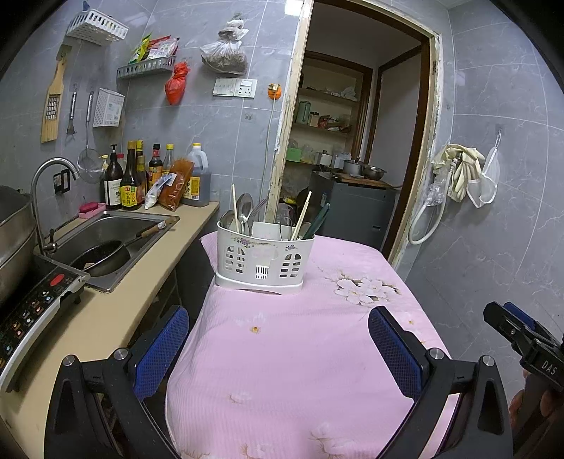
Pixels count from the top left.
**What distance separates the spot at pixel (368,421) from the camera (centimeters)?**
Depth: 20.3 centimeters.

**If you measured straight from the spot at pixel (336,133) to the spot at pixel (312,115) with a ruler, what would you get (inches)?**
approx 12.6 inches

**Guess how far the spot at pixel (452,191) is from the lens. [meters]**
0.712 meters.

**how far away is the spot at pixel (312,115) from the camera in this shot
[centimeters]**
188.2 centimeters, roughly.

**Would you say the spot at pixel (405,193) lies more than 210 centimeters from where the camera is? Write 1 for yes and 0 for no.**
0

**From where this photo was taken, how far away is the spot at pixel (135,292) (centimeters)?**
Looks like 34.8 centimeters.

